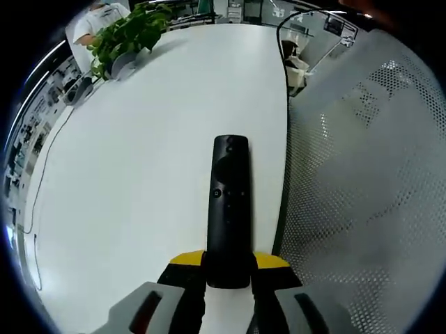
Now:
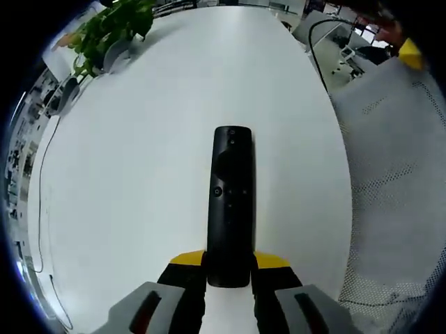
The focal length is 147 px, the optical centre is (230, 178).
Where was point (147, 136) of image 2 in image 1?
[118, 133]
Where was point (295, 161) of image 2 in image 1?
[208, 158]
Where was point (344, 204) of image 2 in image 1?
[263, 212]
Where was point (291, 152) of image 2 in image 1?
[207, 150]
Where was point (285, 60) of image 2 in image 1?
[252, 71]
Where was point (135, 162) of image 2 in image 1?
[106, 150]
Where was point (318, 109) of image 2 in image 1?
[262, 113]
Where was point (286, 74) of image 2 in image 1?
[243, 84]
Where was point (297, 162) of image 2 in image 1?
[209, 159]
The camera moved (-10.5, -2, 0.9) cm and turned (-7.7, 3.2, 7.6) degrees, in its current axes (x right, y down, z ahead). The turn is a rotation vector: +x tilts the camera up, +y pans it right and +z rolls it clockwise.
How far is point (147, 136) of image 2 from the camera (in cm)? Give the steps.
Same point in image 1: (118, 133)
Lens distortion: too large to triangulate
Depth ≈ 15.3 cm
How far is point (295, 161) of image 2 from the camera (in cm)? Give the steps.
Same point in image 1: (208, 158)
Lens distortion: too large to triangulate
Depth ≈ 14.3 cm
